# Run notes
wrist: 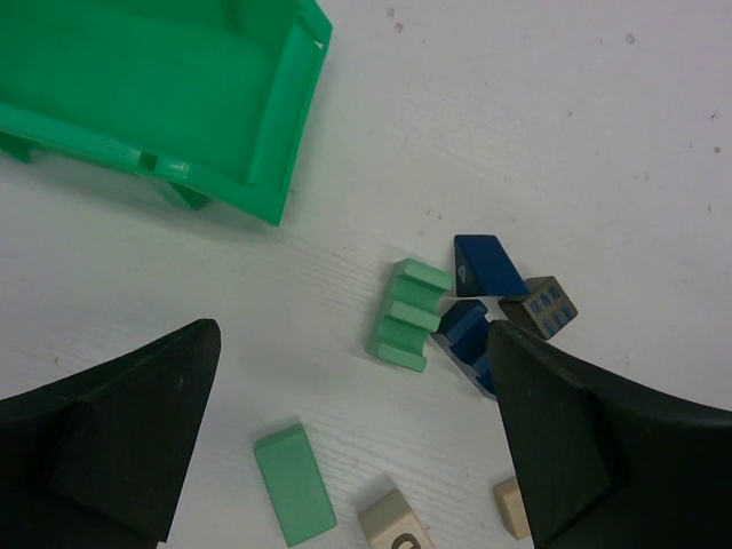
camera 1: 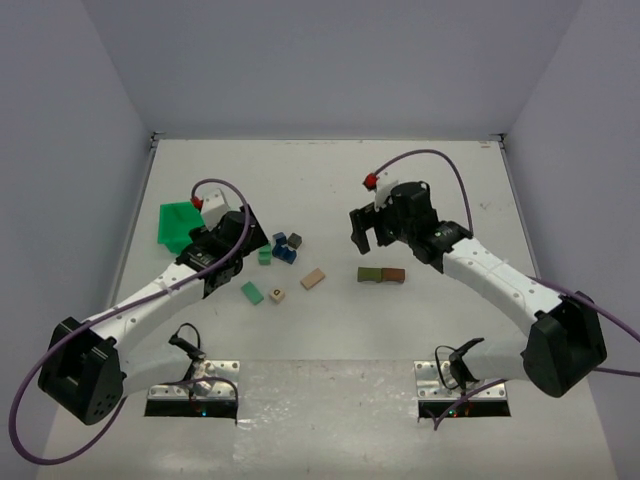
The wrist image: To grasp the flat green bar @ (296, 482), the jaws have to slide left.
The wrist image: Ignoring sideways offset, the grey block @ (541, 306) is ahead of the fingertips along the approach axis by 0.086m.
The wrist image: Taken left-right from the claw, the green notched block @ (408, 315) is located 0.029m to the right.
